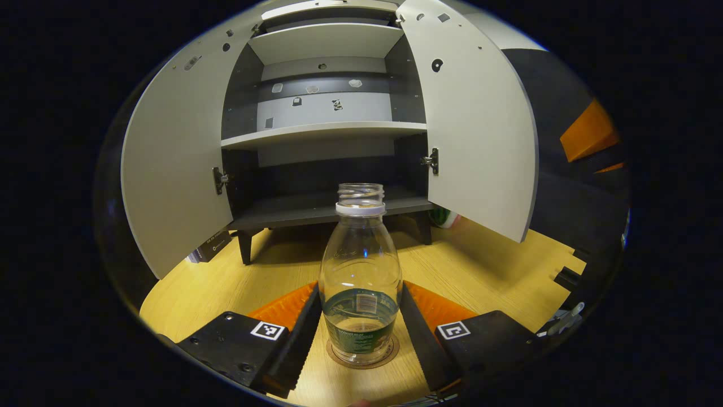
Is the spot at (483,218) or the cabinet near (327,130) the nearer one?
a: the spot at (483,218)
b: the cabinet near (327,130)
a: the spot at (483,218)
What's the distance from my viewpoint to the spot at (495,205)?
a: 17.4 inches
b: 8.4 inches
c: 4.1 inches
b: 8.4 inches
Say the depth of the small dark box near (209,248).
a: 29.8 inches
b: 14.5 inches
c: 7.1 inches
d: 3.4 inches
b: 14.5 inches
Along the viewing direction, how far away is the spot at (358,118)?
a: 16.1 inches
b: 11.5 inches
c: 22.7 inches
d: 31.9 inches
c: 22.7 inches
Based on this photo, what's the distance between the small dark box near (209,248) and the cabinet near (327,130)?
a: 19.1 inches
b: 130.0 inches
c: 68.5 inches
d: 36.1 inches
a: 19.1 inches
I want to know how far the spot at (382,69) is from the camera.
a: 11.6 inches
b: 20.5 inches
c: 36.4 inches
d: 6.5 inches
b: 20.5 inches
